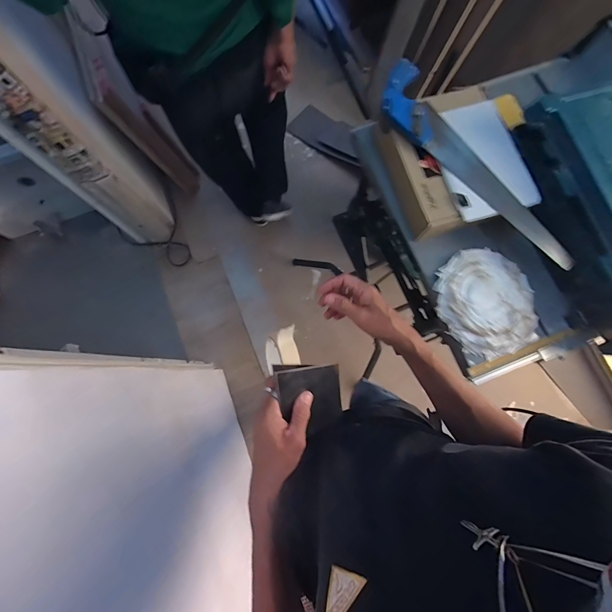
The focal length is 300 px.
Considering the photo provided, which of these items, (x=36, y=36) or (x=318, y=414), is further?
(x=36, y=36)

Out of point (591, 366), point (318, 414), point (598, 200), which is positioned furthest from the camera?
point (591, 366)

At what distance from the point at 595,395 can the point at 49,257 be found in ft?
8.986

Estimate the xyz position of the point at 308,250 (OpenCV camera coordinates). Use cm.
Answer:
(1.4, -27.8, 150.8)

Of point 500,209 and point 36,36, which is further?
point 36,36

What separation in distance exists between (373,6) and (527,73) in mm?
1082

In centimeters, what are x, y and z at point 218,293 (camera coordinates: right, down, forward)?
(-44.1, -6.5, 152.6)

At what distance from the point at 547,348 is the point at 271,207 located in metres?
1.124

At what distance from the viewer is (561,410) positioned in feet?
4.610

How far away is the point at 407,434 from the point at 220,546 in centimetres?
69.3

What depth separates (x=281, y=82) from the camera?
83.6 cm

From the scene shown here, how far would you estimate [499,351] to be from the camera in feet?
1.901

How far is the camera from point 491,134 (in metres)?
0.593

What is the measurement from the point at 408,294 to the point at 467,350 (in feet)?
0.821

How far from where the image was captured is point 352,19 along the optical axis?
5.073ft

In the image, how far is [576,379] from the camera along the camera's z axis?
4.520 feet

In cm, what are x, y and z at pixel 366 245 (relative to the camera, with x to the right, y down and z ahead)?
(19.8, -20.0, 99.1)

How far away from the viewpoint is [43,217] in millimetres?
1622

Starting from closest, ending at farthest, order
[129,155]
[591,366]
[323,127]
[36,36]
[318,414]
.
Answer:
[318,414], [36,36], [129,155], [591,366], [323,127]

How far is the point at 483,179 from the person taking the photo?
573 mm

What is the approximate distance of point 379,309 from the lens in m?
0.441

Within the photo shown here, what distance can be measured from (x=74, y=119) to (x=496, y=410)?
1.318 m

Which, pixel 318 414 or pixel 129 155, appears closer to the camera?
pixel 318 414
